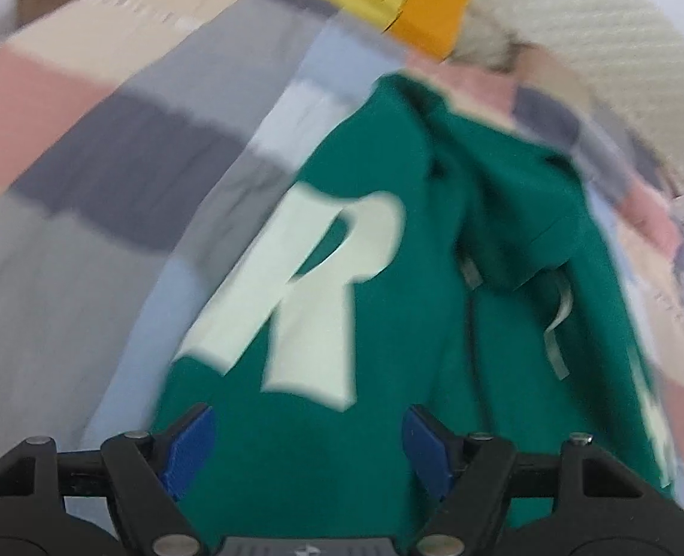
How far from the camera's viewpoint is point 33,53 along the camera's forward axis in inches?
15.09

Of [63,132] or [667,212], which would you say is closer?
[63,132]

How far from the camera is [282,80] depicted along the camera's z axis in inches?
21.78

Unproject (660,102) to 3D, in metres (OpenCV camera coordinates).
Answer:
(0.958, -0.538, 1.010)

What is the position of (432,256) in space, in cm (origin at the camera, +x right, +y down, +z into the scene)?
(7.8, -1.9, 38.3)

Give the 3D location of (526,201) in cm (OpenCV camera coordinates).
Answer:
(18.6, -7.9, 41.9)

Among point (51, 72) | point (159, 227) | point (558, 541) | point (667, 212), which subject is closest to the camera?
point (558, 541)

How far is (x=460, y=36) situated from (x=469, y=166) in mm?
818

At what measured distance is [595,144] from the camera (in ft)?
2.828

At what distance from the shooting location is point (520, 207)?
16.47 inches

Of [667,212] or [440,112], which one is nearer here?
[440,112]

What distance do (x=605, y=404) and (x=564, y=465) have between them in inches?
15.53

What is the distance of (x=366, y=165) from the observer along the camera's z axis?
40.2 cm

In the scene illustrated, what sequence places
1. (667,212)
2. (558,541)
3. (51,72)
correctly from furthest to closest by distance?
(667,212) > (51,72) > (558,541)

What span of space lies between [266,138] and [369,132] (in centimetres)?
11.2

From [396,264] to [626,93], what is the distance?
3.833 ft

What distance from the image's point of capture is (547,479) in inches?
3.29

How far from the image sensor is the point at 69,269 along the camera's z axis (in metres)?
0.262

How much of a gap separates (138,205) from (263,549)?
1.047 feet

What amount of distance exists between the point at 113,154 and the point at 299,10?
0.569m

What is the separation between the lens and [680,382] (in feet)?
2.057

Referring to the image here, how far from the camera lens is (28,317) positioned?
0.229 metres

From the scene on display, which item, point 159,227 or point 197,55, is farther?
point 197,55
